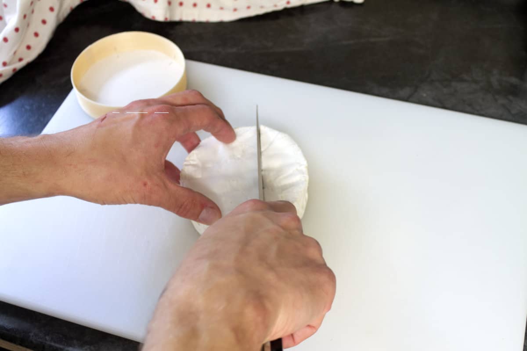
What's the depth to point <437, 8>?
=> I'd estimate 73.9 cm.
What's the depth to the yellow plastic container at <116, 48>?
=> I'd estimate 61.2 cm.
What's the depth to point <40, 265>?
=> I'd estimate 50.8 cm.
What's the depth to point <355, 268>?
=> I'd estimate 50.6 cm.
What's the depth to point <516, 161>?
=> I'd estimate 55.9 cm.
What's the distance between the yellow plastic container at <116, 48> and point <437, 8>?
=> Just about 39.6 cm.
